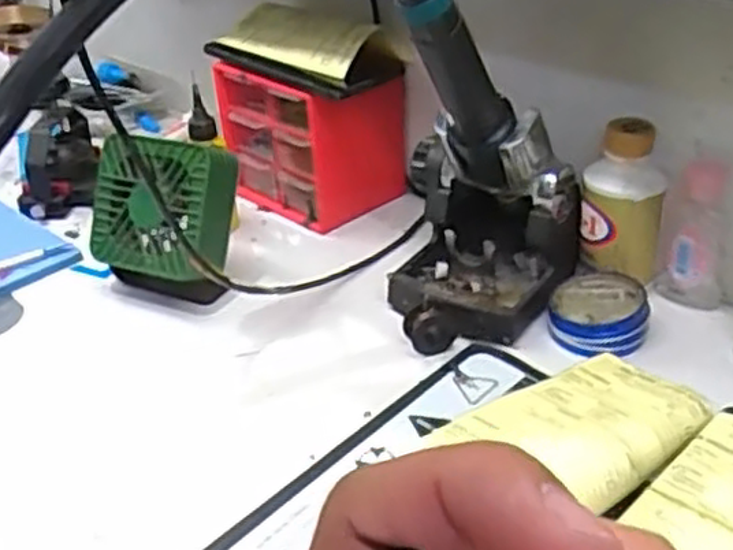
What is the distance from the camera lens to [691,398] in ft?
1.611

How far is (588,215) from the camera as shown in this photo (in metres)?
0.591

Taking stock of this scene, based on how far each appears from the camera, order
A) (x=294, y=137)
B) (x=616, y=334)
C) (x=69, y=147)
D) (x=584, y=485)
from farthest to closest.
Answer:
(x=69, y=147)
(x=294, y=137)
(x=616, y=334)
(x=584, y=485)

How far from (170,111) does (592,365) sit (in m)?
0.579

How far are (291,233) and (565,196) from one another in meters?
0.231

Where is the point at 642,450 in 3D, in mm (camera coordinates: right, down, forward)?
(141, 90, 457)

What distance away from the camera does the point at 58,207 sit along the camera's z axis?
754 mm

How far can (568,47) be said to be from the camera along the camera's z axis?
715 millimetres

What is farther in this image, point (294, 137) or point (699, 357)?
point (294, 137)

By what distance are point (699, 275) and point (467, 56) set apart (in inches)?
8.74

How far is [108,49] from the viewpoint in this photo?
93.0cm

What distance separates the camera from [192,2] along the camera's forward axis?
0.863 m

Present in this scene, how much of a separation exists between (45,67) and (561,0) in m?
0.425

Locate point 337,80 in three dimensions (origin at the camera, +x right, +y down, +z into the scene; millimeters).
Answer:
(-21, -141, 644)

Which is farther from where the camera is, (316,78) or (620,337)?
(316,78)

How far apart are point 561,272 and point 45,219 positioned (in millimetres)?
432

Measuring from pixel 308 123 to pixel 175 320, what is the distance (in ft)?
0.588

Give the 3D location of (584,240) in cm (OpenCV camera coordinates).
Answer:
(14.5, -2.3, 59.6)

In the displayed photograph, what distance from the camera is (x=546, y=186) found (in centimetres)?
57.2

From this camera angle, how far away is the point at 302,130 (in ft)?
2.255

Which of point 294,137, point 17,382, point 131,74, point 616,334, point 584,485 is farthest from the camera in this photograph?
point 131,74

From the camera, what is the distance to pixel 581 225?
23.43 inches
